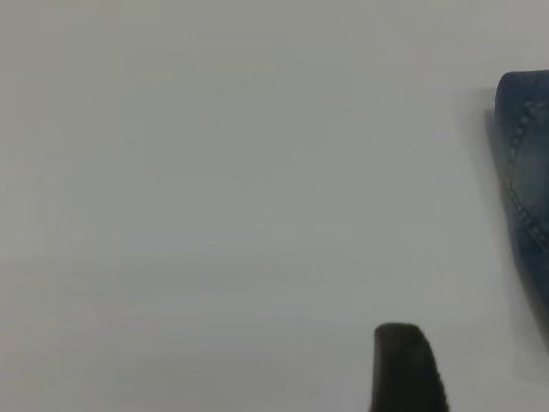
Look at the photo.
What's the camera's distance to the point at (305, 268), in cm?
roughly 50.9 cm
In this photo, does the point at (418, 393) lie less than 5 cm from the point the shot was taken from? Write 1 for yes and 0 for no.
0
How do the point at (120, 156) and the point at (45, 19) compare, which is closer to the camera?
the point at (120, 156)
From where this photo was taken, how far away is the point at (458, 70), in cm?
roughly 64.0 cm
